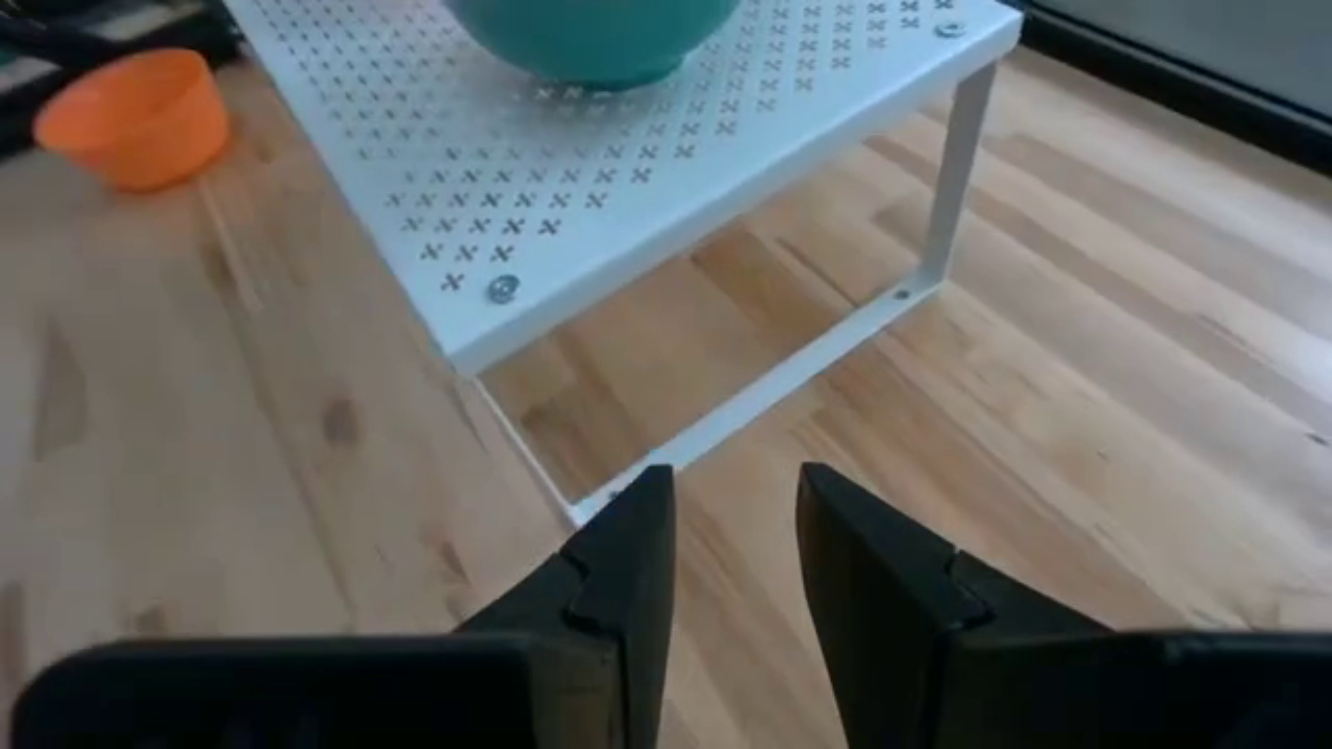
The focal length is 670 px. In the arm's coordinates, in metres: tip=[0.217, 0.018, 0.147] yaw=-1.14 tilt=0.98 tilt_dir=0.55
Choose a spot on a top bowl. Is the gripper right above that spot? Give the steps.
Top bowl: at (608, 44)
Where the gripper would land: (789, 686)
Gap right in the image ≈ -0.032 m
Gap up in the image ≈ 0.143 m
Image right, in the arm's axes = (cos(yaw), sin(yaw)) = (cos(-1.14), sin(-1.14)) = (0.418, -0.909)
Image up, in the arm's axes = (-sin(yaw), cos(yaw)) = (0.909, 0.418)
Move = gap right * image right + gap up * image up = -0.032 * (0.418, -0.909) + 0.143 * (0.909, 0.418) = (0.117, 0.089) m
New position = tip + move = (0.217, 0.018) + (0.117, 0.089) = (0.334, 0.107) m
Length of the move = sqrt(0.117^2 + 0.089^2) = 0.147 m
Lined up (within 0.02 m)? 0.147 >= 0.02, so no
